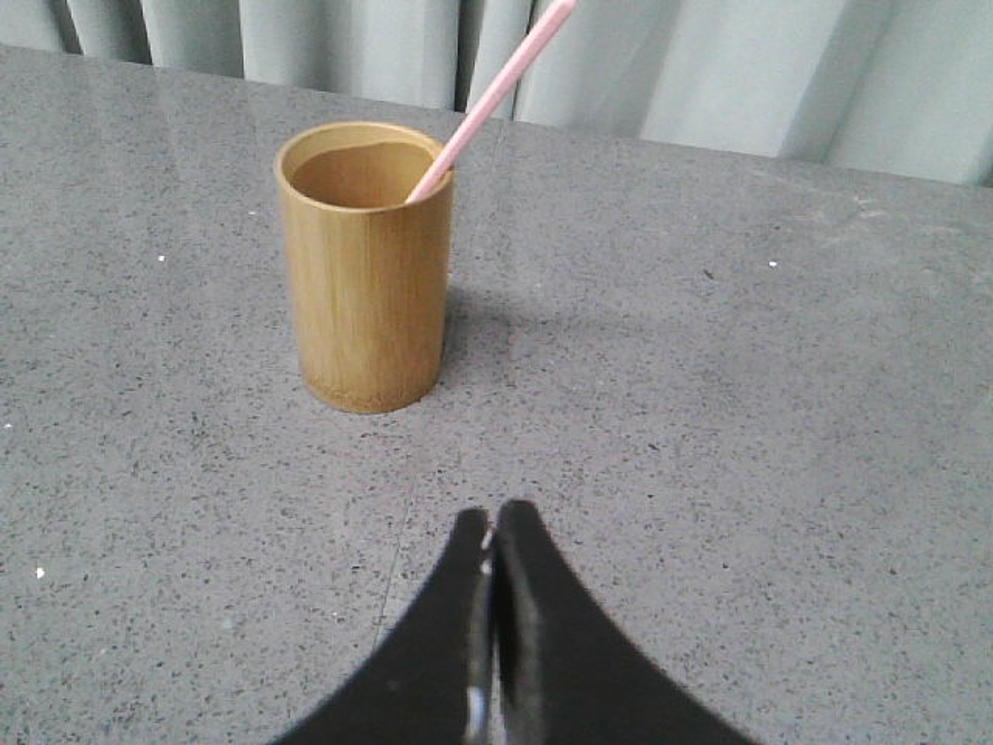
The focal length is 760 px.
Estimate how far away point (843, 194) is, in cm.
64.2
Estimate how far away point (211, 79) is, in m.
0.683
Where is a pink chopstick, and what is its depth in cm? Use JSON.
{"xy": [487, 107], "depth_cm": 31.0}
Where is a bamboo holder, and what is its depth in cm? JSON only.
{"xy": [366, 255], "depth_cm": 33.7}
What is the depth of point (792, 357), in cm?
48.1
